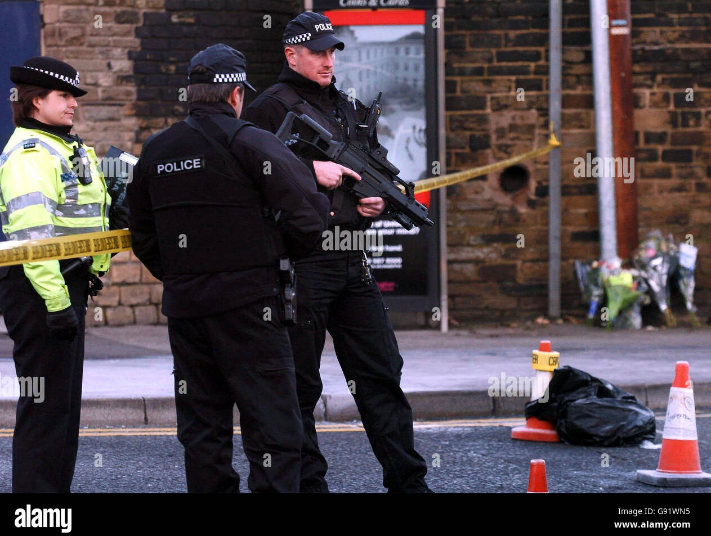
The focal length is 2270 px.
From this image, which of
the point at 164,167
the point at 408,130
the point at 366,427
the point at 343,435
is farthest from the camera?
the point at 408,130

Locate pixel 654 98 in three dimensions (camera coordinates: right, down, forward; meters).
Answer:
(3.26, -1.85, 24.75)

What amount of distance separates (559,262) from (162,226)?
16.3m

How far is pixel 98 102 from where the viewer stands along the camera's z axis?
77.1 ft

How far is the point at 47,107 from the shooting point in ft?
30.6

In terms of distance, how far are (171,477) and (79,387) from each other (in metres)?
2.63

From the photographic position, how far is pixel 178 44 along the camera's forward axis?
23872 mm

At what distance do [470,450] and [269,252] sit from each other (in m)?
5.43

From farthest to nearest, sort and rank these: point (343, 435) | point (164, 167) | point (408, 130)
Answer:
point (408, 130) > point (343, 435) > point (164, 167)

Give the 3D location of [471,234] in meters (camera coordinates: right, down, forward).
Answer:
(1.26, -0.37, 24.70)

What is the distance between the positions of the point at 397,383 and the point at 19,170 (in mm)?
2153

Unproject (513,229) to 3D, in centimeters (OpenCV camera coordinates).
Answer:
(171, -42, 2469)

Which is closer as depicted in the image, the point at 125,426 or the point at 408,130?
the point at 125,426

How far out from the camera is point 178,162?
326 inches

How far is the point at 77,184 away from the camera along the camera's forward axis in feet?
30.7

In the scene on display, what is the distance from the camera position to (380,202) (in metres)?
10.2

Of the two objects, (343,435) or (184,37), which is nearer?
(343,435)

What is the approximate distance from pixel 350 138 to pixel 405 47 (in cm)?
1325

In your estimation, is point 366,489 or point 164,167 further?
point 366,489

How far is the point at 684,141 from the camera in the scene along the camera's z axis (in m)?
24.8

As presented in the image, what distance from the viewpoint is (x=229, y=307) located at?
8242 mm

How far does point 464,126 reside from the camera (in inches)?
967

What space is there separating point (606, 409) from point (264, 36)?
11.5 meters
